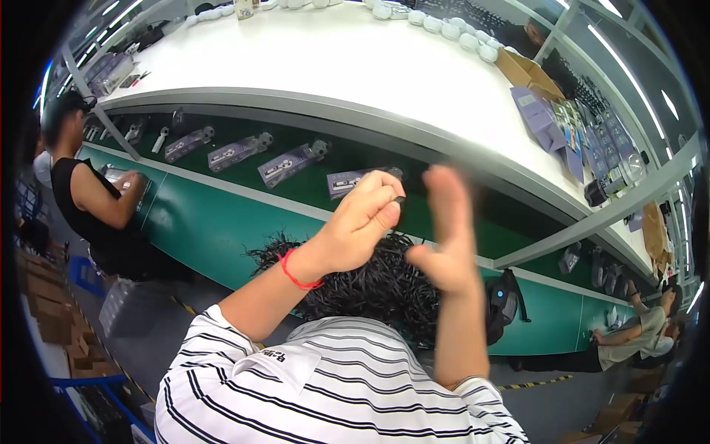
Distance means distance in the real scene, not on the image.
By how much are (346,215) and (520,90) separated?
24.80 inches

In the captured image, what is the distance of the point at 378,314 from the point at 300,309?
25.6cm

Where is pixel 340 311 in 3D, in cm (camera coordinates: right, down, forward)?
(-6.4, 26.4, 65.5)

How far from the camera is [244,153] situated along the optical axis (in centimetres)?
86.0

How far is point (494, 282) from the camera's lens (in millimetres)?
751

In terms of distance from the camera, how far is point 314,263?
0.834 feet

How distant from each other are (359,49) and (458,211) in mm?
515

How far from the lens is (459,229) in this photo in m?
0.266

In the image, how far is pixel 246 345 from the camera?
0.906 feet

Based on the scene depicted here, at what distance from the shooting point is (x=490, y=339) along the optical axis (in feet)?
2.241

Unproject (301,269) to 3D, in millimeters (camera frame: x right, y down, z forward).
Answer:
(-71, 53, 261)

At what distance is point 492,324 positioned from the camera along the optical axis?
2.278 ft

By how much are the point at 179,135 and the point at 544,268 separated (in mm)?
2029

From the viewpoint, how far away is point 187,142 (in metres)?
0.844

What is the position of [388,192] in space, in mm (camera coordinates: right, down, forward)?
(30, -36, 253)

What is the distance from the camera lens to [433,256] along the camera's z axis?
0.252 m
